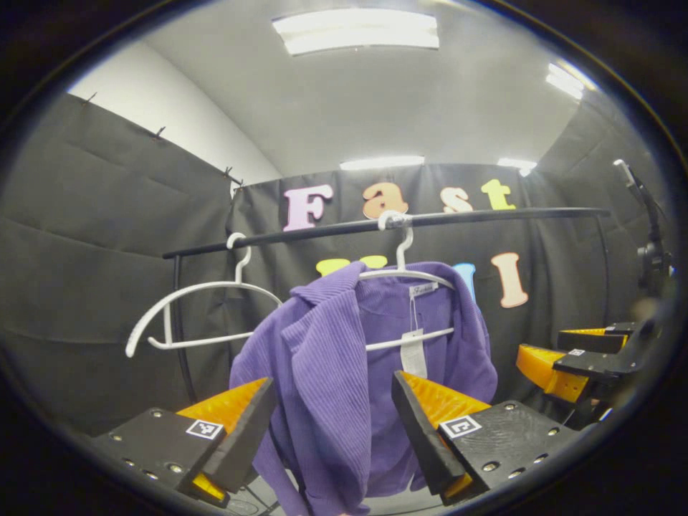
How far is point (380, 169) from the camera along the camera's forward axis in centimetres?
124.3

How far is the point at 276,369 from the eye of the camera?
0.188m

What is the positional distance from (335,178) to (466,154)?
95.05 inches

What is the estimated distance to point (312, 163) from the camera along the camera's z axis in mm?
3057

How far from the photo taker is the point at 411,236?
1.093 ft

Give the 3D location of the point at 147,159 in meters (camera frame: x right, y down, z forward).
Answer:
(-0.942, -0.561, 0.700)

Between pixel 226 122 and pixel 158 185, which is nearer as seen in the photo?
pixel 158 185

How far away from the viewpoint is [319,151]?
282.0cm

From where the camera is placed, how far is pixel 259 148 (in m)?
2.574

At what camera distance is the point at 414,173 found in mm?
1172

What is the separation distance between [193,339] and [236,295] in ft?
1.166

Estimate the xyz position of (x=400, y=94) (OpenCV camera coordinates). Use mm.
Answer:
(645, -1942, 1758)

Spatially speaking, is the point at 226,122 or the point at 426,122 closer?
the point at 226,122

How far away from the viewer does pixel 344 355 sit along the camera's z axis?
183mm

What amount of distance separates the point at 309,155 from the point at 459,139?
2047 mm

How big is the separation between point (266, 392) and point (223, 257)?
1.206m

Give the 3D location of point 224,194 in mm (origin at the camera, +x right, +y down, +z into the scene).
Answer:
(-763, -473, 1286)

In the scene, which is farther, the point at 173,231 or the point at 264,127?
the point at 264,127

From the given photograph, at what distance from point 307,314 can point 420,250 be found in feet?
2.836

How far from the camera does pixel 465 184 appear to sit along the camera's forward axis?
106.8 centimetres

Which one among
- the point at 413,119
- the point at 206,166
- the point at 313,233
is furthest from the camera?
the point at 413,119

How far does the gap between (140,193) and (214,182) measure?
57.6 centimetres

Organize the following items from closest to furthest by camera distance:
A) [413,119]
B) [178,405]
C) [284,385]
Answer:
[284,385]
[178,405]
[413,119]
